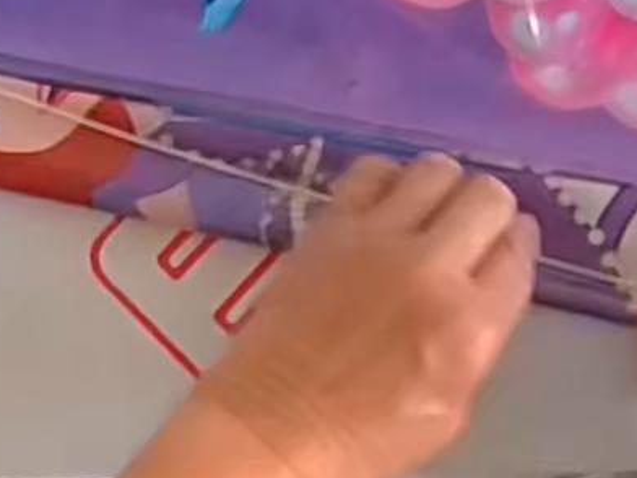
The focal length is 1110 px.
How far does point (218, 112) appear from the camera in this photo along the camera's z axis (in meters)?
0.433

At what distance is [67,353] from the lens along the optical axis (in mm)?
638

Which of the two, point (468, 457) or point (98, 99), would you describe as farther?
point (468, 457)

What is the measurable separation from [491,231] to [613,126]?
0.088 meters

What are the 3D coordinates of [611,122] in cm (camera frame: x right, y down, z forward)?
(11.2, -4.5, 42.3)

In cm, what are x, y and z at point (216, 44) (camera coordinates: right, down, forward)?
(-4.0, -7.7, 43.9)

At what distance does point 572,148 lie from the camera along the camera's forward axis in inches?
16.67

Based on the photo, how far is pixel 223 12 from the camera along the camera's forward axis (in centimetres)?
44.0

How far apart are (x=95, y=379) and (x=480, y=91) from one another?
321mm

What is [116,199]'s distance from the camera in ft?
1.409

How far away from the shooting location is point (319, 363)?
0.348 metres

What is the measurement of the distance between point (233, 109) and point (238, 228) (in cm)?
4.7

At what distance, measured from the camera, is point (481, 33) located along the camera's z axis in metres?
0.430

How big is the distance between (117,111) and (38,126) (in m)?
0.032

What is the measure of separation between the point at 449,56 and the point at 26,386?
0.332 meters

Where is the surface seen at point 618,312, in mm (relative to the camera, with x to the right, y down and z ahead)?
(112, 28, 414)

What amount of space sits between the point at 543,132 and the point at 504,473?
473mm

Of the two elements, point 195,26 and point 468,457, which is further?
point 468,457

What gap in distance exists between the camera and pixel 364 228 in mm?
365

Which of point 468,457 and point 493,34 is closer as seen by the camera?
point 493,34

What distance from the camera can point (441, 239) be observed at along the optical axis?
36.0cm
